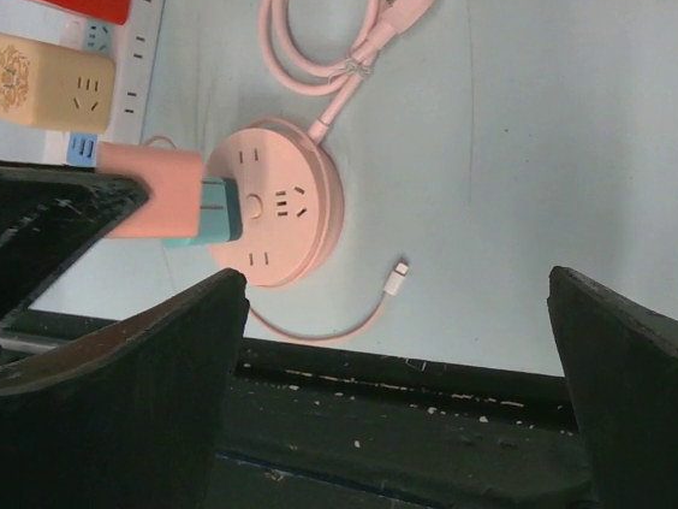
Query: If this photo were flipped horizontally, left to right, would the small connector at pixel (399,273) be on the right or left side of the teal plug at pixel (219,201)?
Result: Left
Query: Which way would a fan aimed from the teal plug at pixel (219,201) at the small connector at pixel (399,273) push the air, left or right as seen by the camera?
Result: Right
